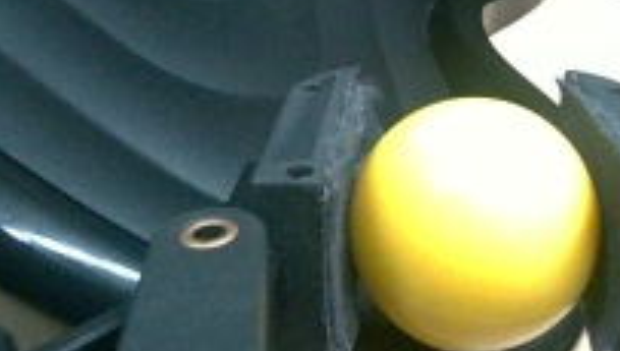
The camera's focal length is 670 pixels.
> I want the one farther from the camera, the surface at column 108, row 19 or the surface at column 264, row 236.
The surface at column 108, row 19
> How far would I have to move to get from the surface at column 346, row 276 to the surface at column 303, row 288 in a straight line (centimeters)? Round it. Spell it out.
One centimetre
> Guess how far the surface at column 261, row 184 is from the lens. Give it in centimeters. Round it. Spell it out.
Eight centimetres
